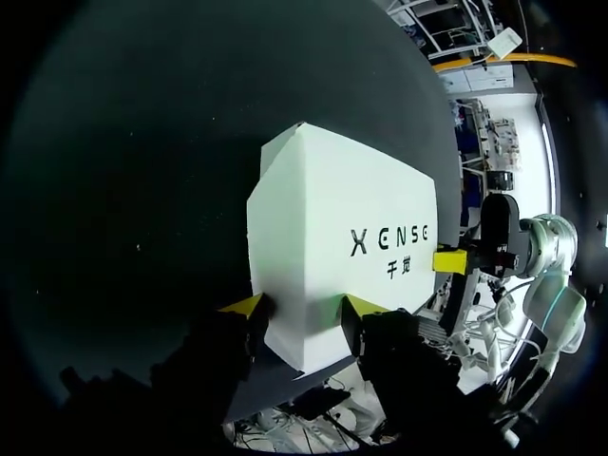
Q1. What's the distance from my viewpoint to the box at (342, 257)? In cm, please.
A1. 10.7 centimetres.

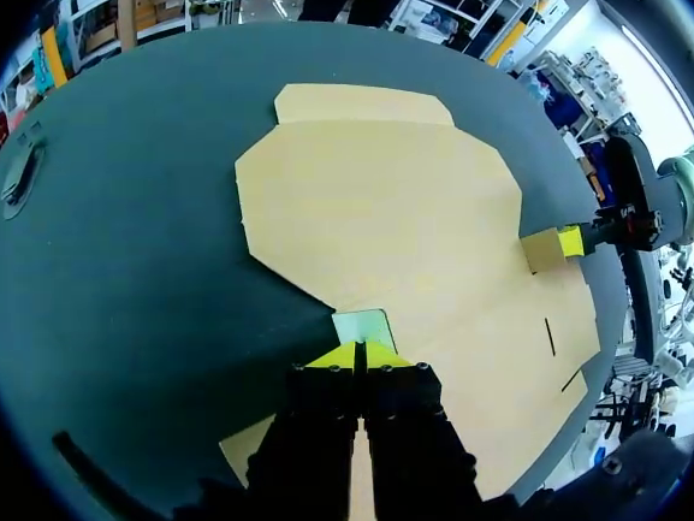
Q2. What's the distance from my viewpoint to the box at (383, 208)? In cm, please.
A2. 16.6 centimetres.

